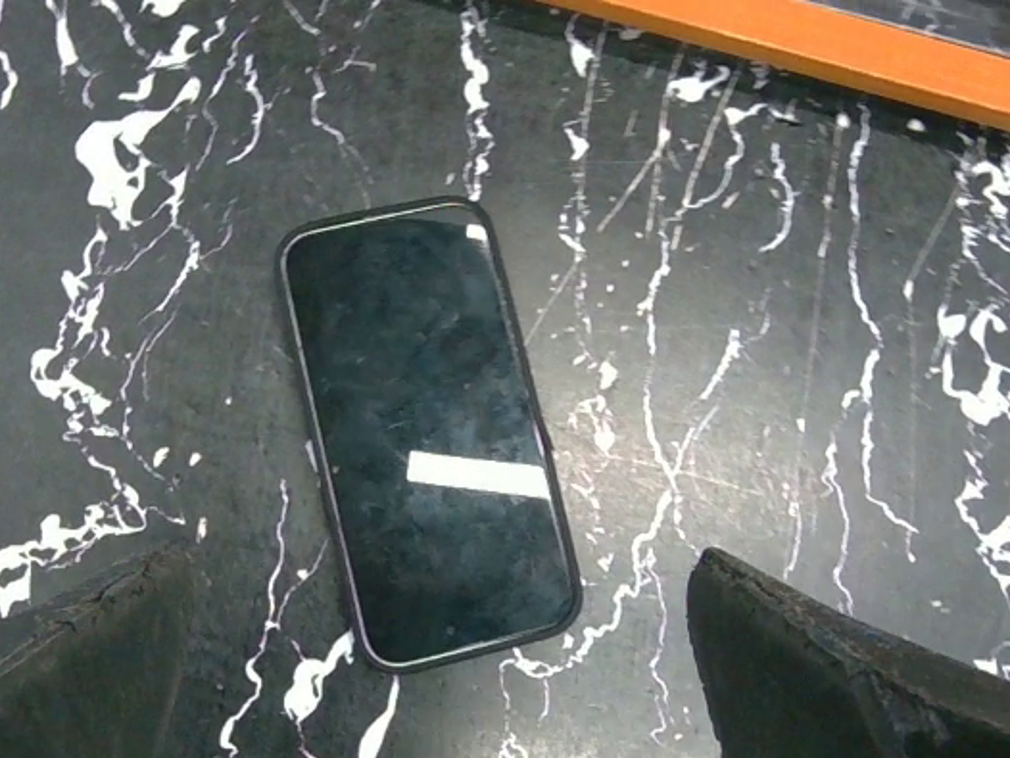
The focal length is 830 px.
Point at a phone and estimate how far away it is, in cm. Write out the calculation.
Location: (427, 426)
Opposite edges: (377, 210), (478, 654)
Apparent size = sqrt((478 - 377)**2 + (654 - 210)**2) = 455 px
Real size ~ 15.0 cm
Depth = focal length * real size / apparent size = 830 * 15.0 / 455 = 27.4 cm
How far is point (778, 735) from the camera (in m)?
0.109
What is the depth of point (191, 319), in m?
0.284
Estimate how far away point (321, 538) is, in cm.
27.9
